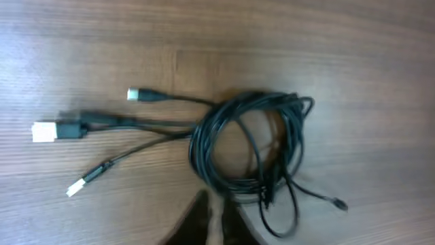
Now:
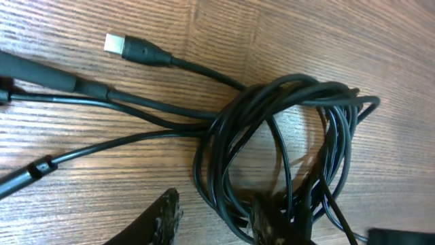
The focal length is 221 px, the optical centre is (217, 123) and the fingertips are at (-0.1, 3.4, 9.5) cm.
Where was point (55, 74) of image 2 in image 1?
[106, 117]
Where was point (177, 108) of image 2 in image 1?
[174, 123]
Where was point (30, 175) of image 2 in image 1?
[102, 168]
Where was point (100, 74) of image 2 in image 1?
[127, 111]
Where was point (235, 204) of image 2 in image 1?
[218, 178]
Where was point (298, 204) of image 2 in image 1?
[269, 177]
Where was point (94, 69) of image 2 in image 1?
[123, 108]
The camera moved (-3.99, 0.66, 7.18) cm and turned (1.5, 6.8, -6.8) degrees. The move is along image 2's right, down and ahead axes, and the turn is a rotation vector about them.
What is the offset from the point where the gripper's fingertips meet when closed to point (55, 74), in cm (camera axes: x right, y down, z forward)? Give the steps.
Same point in image 1: (106, 117)
Lens distortion: small
Corrected for the turn = (106, 117) rotated by (-1.5, -6.8, 6.8) degrees = (72, 107)
Parallax in y = 107 − 74 = 33 px
Pixels from centre = 107 − 123 = -16 px
Depth = (focal length × move down − pixels from centre × move ahead) ÷ parallax = (221 × 0.66 − (-16) × 7.18) ÷ 33 = (145.86 − (-114.88)) ÷ 33 = 260.74 ÷ 33 = 7.9 cm
Right of the camera = (x − centre x) × depth ÷ focal length = (55 − 217) × 7.9 ÷ 221 = -5.8 cm
Down from the camera = (y − centre y) × depth ÷ focal length = (74 − 123) × 7.9 ÷ 221 = -1.8 cm
Offset = (right, down, depth) − fingertips = (-5.8, -1.8, 7.9) − (-0.1, 3.4, 9.5) = (-5.7, -5.2, -1.6) cm
Between the fingers? no
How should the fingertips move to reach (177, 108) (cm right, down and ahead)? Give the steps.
Same point in image 1: (174, 123)
Lens distortion: small
Corrected for the turn = (174, 123) rotated by (-1.5, -6.8, 6.8) degrees = (146, 122)
Parallax in x = 146 − 177 = -31 px
Pixels from centre = 146 − 217 = -71 px
Depth = (focal length × move right − pixels from centre × move ahead) ÷ parallax = (221 × (-3.99) − (-71) × 7.18) ÷ (-31) = (-881.79 − (-509.78)) ÷ (-31) = -372.01 ÷ (-31) = 12.0 cm
Right of the camera = (x − centre x) × depth ÷ focal length = (177 − 217) × 12.0 ÷ 221 = -2.2 cm
Down from the camera = (y − centre y) × depth ÷ focal length = (108 − 123) × 12.0 ÷ 221 = -0.8 cm
Offset = (right, down, depth) − fingertips = (-2.2, -0.8, 12.0) − (-0.1, 3.4, 9.5) = (-2.1, -4.2, 2.5) cm
Between the fingers? no
